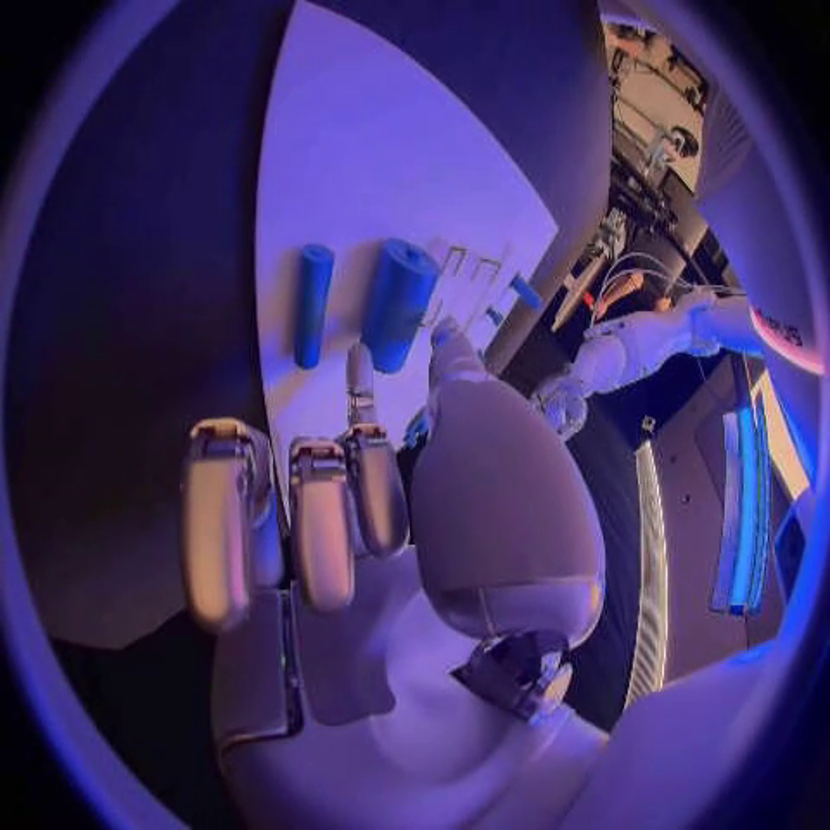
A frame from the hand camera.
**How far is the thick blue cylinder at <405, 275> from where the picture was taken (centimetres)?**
Roughly 10.5 cm from the viewpoint.

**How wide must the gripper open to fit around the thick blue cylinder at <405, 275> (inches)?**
I'd estimate 1.2 in.

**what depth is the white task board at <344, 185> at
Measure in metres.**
Approximately 0.080 m.

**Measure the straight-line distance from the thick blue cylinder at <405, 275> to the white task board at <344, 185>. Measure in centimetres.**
Straight line: 4.4 cm.

